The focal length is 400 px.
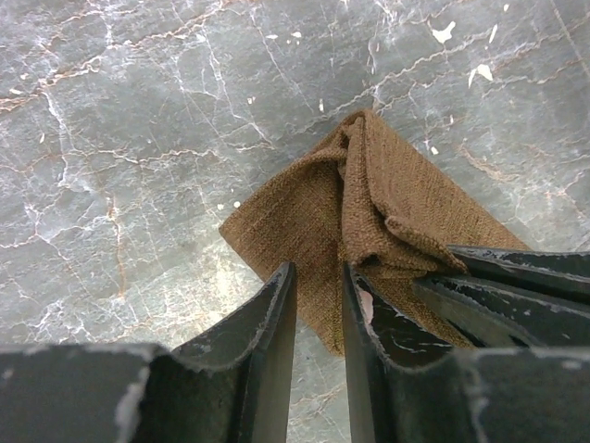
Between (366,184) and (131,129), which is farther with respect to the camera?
(131,129)

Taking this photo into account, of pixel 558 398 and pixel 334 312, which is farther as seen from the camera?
pixel 334 312

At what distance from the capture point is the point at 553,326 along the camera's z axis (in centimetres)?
7.2

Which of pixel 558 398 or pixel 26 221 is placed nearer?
pixel 558 398

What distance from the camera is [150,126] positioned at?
17.4cm

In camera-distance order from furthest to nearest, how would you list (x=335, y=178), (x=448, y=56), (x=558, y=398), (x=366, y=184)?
(x=448, y=56) → (x=335, y=178) → (x=366, y=184) → (x=558, y=398)

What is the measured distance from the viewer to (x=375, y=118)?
15.2 centimetres

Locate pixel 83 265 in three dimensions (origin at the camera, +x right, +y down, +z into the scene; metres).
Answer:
(-0.089, 0.019, 0.176)

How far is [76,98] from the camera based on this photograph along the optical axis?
0.174 meters

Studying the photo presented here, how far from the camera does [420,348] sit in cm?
7.2

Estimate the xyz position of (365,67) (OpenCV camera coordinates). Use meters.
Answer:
(0.031, -0.067, 0.173)

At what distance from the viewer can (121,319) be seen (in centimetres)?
17.6

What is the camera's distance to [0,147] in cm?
17.4

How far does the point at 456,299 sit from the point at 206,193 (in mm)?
114

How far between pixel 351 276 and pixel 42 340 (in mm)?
139

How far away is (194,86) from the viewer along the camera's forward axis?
173 mm

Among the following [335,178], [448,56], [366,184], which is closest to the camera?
[366,184]

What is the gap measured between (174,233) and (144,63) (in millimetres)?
73

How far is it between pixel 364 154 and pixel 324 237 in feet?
0.127

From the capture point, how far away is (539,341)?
0.237 ft

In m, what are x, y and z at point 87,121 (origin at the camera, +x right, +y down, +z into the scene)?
(-0.087, -0.042, 0.174)

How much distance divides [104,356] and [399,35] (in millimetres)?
178

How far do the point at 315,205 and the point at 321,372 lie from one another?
0.076 meters
